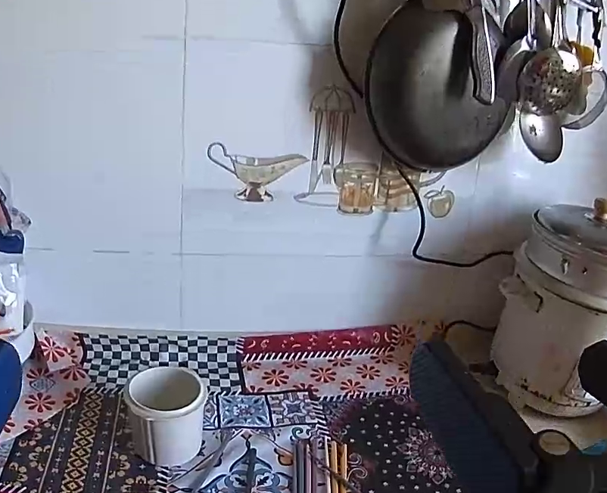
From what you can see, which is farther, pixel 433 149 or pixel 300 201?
pixel 300 201

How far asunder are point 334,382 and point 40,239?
484mm

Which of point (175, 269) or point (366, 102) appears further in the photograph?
point (175, 269)

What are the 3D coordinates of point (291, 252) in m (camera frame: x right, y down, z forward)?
(-0.018, 0.009, 0.676)

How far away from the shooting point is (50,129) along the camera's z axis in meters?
0.54

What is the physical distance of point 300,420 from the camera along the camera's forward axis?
0.60m

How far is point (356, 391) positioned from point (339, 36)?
1.639ft

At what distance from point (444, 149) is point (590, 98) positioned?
0.28 m

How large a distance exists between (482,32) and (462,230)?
325 mm

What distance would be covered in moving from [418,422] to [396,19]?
1.736ft

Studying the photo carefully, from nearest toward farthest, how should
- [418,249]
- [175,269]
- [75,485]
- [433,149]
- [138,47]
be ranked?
1. [75,485]
2. [138,47]
3. [433,149]
4. [175,269]
5. [418,249]

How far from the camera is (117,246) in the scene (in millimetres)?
618

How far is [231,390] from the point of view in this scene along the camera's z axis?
639mm

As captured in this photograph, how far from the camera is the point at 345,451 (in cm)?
54.9

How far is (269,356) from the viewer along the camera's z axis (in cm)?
71.6

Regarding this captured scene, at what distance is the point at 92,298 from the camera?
2.096 feet

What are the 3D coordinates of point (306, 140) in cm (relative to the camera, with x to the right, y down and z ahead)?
(0.6, -14.2, 61.7)

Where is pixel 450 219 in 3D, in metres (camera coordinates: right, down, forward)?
(0.235, -0.039, 0.713)

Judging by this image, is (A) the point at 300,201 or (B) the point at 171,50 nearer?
(B) the point at 171,50

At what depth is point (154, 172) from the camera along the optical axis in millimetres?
590

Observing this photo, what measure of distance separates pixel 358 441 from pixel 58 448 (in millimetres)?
377

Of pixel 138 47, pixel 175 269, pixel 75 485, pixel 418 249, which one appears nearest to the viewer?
pixel 75 485

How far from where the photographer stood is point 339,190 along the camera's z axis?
655 mm
